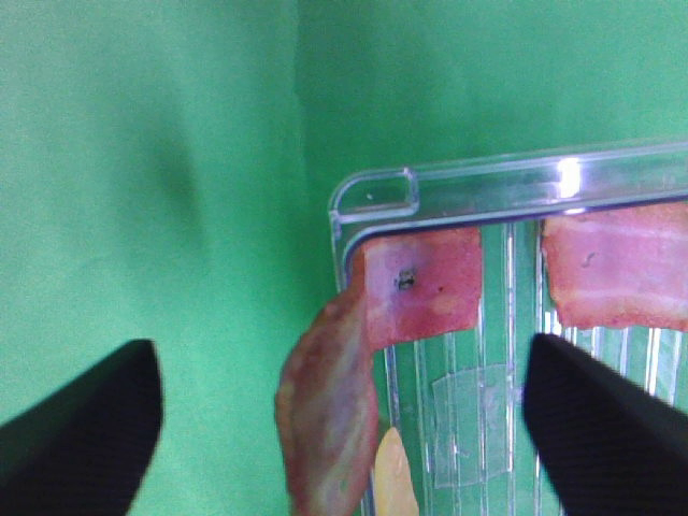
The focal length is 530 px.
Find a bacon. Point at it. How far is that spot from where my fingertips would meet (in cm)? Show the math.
Where the fingertips would meet: at (341, 373), depth ~ 12.1 cm
Bacon: at (617, 262), depth ~ 18.2 cm
Ahead = object depth - fingertip depth = 18.2 - 12.1 = 6.1 cm
Right of the fingertips ~ 9.4 cm
Down from the fingertips ~ -2.2 cm
Distance = sqrt(ahead**2 + right**2 + down**2) = sqrt(6.1**2 + 9.4**2 + (-2.2)**2) = 11.4 cm
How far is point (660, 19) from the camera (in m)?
0.170
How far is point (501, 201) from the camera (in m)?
0.181
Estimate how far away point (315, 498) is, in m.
0.099
